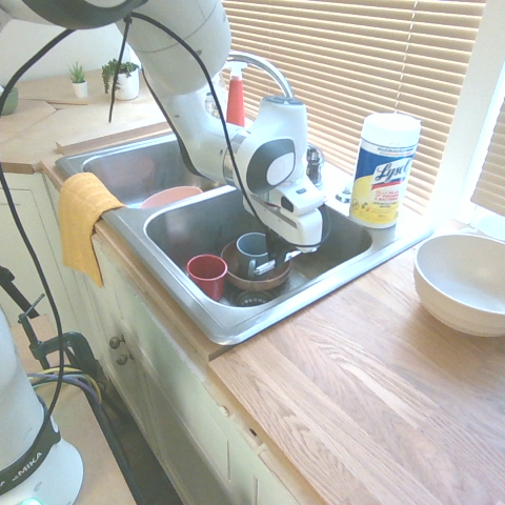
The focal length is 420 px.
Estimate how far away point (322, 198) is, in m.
0.72
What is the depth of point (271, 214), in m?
0.79
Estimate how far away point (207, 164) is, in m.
0.66
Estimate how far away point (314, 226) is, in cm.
72.2
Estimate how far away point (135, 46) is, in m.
0.43
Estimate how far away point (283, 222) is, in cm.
77.0
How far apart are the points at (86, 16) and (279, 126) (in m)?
0.38
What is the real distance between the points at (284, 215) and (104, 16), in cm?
50.9
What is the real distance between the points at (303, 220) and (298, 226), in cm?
2.7
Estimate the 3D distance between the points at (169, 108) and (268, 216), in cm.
29.9
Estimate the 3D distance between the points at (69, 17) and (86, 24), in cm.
1.3
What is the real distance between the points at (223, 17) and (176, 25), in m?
0.06
